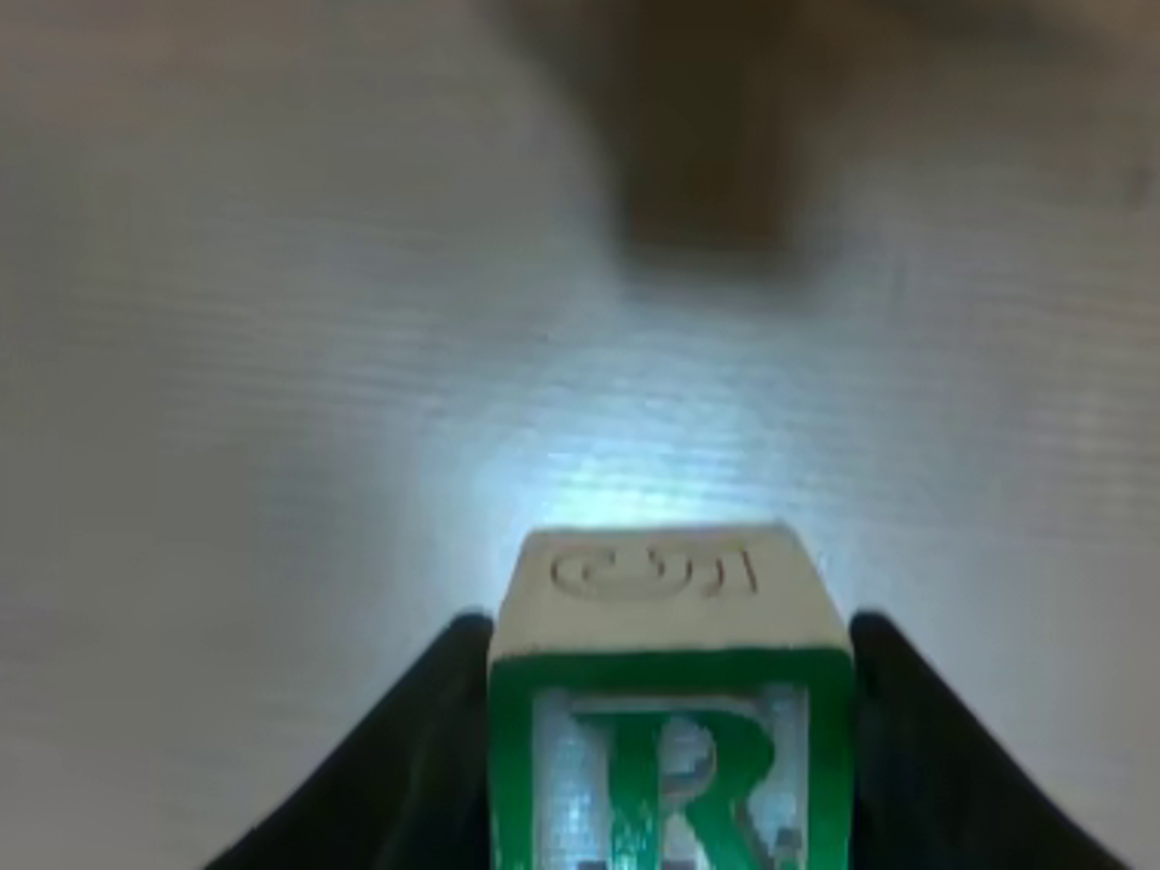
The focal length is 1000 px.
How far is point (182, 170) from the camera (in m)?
0.149
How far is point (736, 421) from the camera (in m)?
0.158
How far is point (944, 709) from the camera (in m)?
0.073
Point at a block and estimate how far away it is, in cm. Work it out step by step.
Pixel: (668, 650)
Edges: (491, 698), (852, 698)
Size in the image = 852 − 491 = 361 px
Real size ≈ 2.8 cm
Distance from the camera = focal length × real size / size in the image = 1000 × 2.8 / 361 = 7.8 cm
